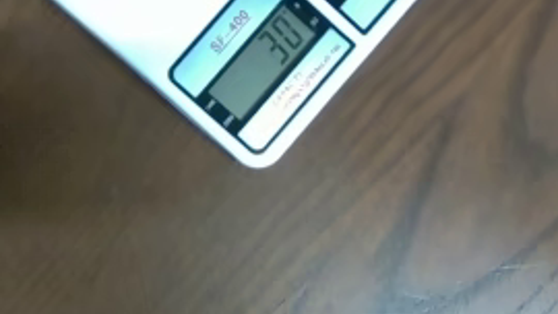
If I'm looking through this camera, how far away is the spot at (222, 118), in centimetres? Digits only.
30.0

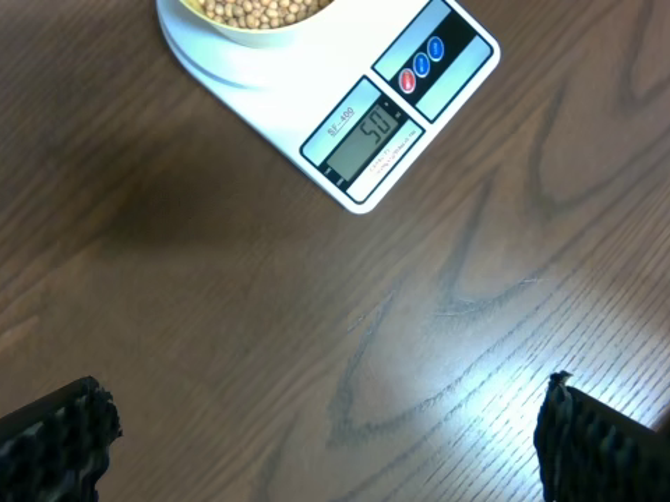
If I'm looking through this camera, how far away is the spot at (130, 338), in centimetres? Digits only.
30.9

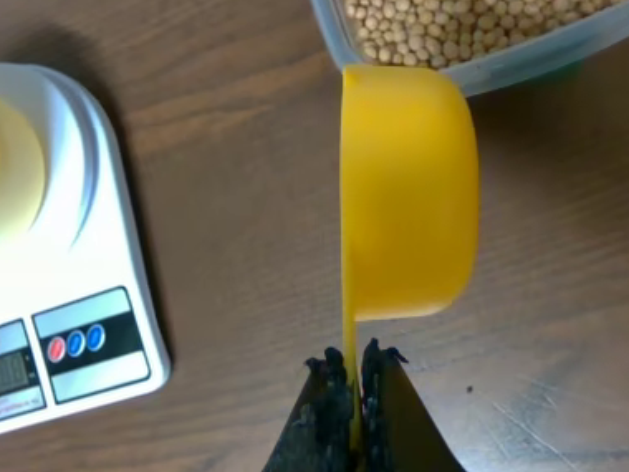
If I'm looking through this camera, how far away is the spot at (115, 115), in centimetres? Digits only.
34.8

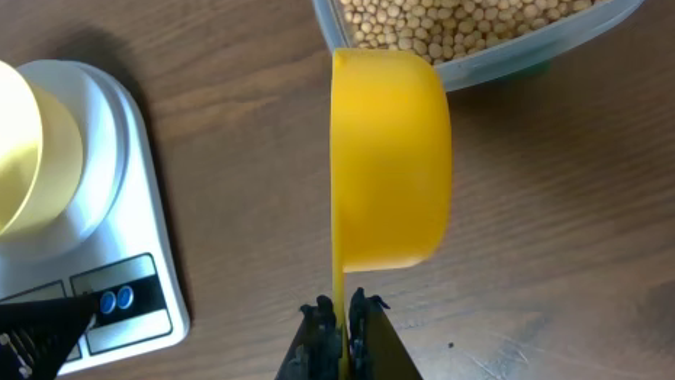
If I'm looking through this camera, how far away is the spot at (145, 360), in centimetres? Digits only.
32.2

